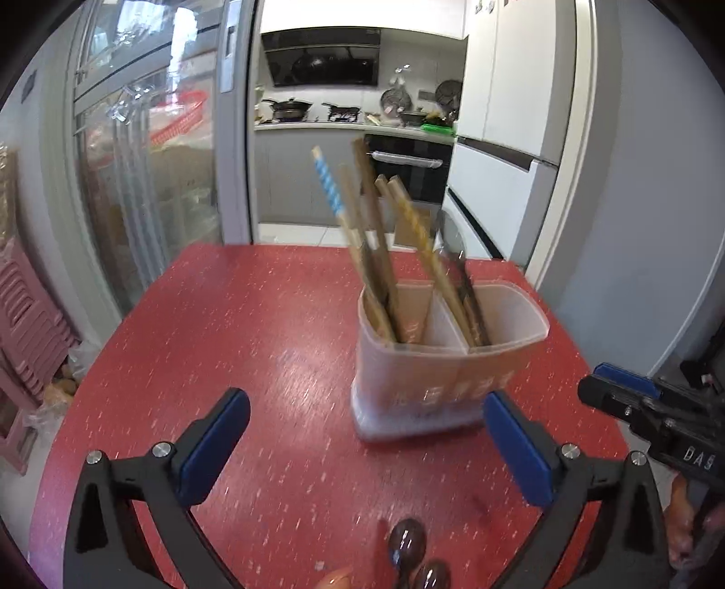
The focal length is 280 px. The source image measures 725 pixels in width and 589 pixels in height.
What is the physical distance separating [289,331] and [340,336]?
2.72 inches

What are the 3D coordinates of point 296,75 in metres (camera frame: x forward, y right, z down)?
(1.656, -0.576, -1.942)

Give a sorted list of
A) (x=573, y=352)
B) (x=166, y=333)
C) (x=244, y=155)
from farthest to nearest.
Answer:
(x=244, y=155) → (x=573, y=352) → (x=166, y=333)

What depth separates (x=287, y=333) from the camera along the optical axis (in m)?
0.366

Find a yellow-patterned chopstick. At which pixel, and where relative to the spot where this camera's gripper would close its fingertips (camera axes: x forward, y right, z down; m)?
(419, 235), offset (0.092, 0.044, -0.096)

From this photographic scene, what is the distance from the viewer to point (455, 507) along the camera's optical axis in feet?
0.664

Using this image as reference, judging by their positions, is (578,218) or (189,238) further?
(189,238)

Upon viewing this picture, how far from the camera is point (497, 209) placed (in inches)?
28.23

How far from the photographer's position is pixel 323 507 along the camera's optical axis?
19.9 cm

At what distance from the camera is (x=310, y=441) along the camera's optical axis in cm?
25.0

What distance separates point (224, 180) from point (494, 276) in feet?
1.974

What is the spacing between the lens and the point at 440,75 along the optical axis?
1615mm

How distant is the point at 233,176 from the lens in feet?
1.575

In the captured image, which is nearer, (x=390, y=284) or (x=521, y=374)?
(x=390, y=284)

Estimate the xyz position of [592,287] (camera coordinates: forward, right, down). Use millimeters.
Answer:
(487, 522, -52)

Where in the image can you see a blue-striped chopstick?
(327, 186)

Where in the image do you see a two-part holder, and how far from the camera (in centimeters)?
(446, 362), 18.9 centimeters

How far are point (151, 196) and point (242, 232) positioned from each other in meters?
0.320

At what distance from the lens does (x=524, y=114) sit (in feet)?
1.649

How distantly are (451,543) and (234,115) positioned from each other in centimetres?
70.3
